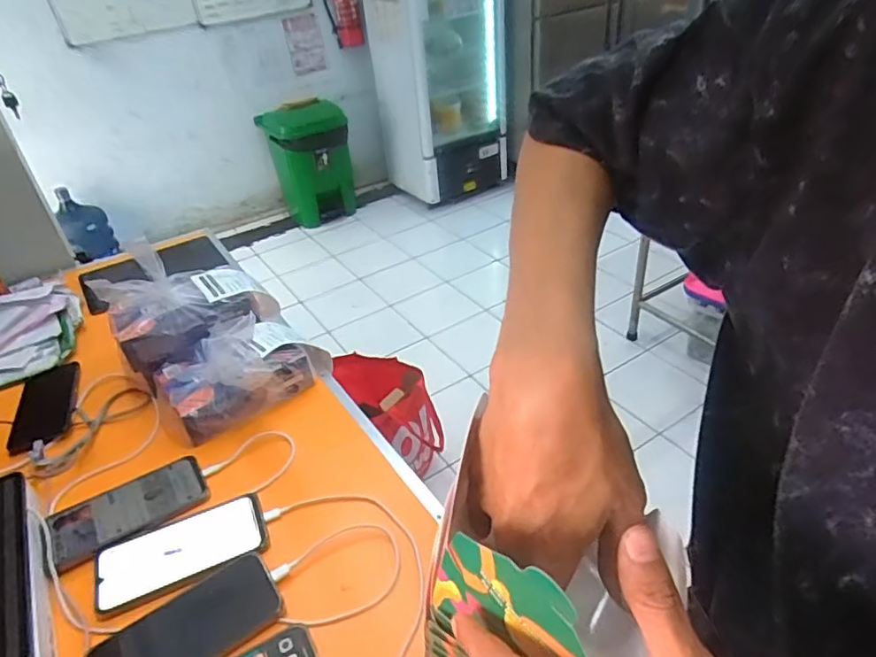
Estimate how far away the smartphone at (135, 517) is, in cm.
65.1
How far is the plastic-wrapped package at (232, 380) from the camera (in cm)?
78.0
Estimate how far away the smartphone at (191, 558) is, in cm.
60.5
